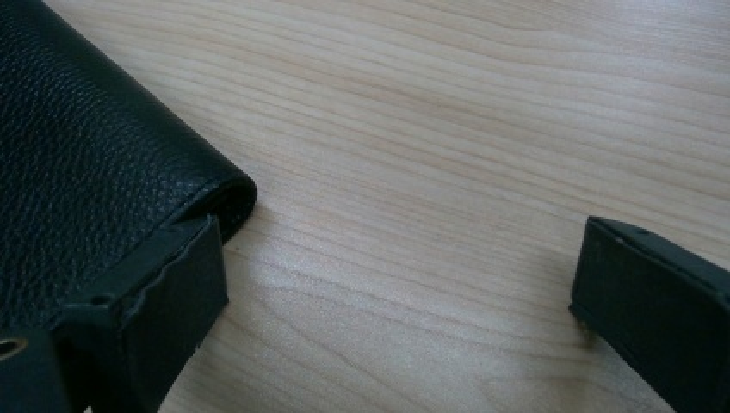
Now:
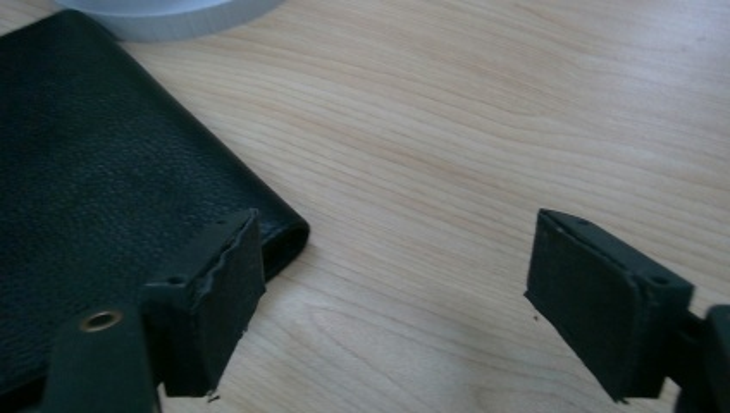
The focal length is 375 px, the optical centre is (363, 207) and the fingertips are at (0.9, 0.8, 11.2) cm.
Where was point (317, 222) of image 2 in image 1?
[269, 178]
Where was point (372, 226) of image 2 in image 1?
[340, 178]
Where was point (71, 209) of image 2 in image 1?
out of view
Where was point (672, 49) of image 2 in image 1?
out of view
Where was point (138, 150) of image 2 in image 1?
[15, 96]
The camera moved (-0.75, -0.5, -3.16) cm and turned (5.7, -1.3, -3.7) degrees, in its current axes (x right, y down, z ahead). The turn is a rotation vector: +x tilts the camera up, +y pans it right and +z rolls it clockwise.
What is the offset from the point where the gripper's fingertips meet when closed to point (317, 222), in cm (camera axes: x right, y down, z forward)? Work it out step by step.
In image 1: (269, 178)
Lens distortion: small
Without the rotation = (269, 178) rotated by (-5.7, 1.3, 3.7) degrees = (279, 210)
Parallax in x = 279 - 317 = -38 px
Pixels from centre = 279 - 363 = -84 px
Depth = (focal length · move right - pixels from centre · move ahead) / parallax = (375 · (-0.75) - (-84) · (-3.16)) / (-38) = (-281.25 - 265.44) / (-38) = -546.69 / (-38) = 14.4 cm
Right of the camera = (x - centre x) · depth / focal length = (317 - 363) · 14.4 / 375 = -1.8 cm
Down from the camera = (y - centre y) · depth / focal length = (222 - 207) · 14.4 / 375 = 0.6 cm
Offset = (right, down, depth) - fingertips = (-1.8, 0.6, 14.4) - (0.9, 0.8, 11.2) = (-2.7, -0.2, 3.2) cm
Is that point where the fingertips would close? no
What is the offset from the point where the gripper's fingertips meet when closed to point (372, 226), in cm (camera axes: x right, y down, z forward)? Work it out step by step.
In image 1: (340, 178)
Lens distortion: small
Without the rotation = (340, 178) rotated by (-5.7, 1.3, 3.7) degrees = (349, 214)
Parallax in x = 349 - 372 = -23 px
Pixels from centre = 349 - 363 = -14 px
Depth = (focal length · move right - pixels from centre · move ahead) / parallax = (375 · (-0.75) - (-14) · (-3.16)) / (-23) = (-281.25 - 44.24) / (-23) = -325.49 / (-23) = 14.2 cm
Right of the camera = (x - centre x) · depth / focal length = (372 - 363) · 14.2 / 375 = 0.3 cm
Down from the camera = (y - centre y) · depth / focal length = (226 - 207) · 14.2 / 375 = 0.7 cm
Offset = (right, down, depth) - fingertips = (0.3, 0.7, 14.2) - (0.9, 0.8, 11.2) = (-0.6, -0.1, 3.0) cm
Is that point where the fingertips would close? no
